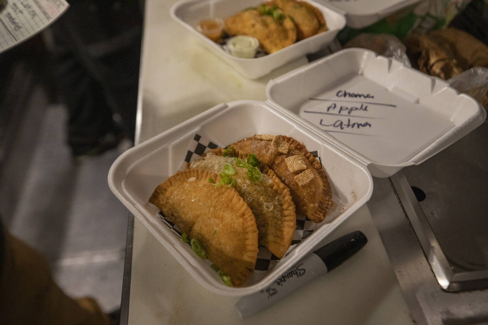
what length is the black sharpie marker at [303, 273]
Use m.
Answer:
0.129 m
Tell me if the white styrofoam container at [290, 122] would slide into a 0.14 m opening without touching the sides.
Answer:
no
How long do you think the white styrofoam container at [290, 122] is? Use m.
Answer:
0.408 m
